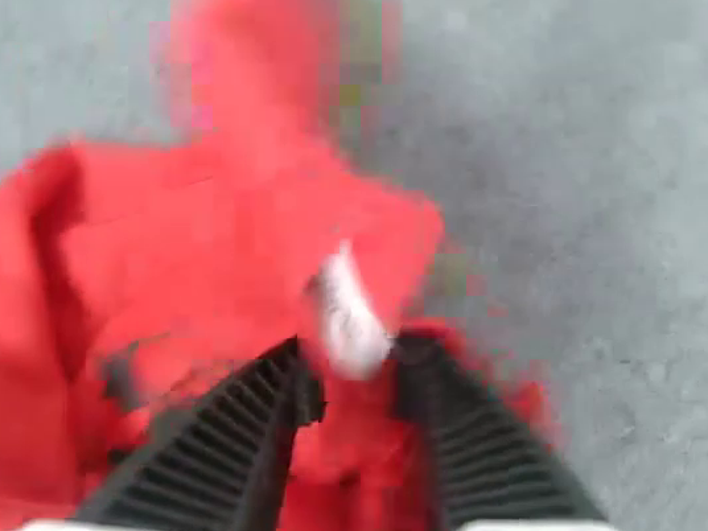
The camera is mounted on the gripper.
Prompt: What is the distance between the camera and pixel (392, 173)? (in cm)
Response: 23.9 centimeters.

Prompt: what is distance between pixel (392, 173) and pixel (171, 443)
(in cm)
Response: Straight line: 16.6 centimeters.

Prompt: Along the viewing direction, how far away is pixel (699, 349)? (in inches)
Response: Approximately 10.1 inches.

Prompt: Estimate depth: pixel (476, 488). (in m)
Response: Looks like 0.086 meters.

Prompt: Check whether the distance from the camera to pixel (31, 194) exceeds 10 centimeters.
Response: yes

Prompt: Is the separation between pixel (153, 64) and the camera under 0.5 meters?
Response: yes

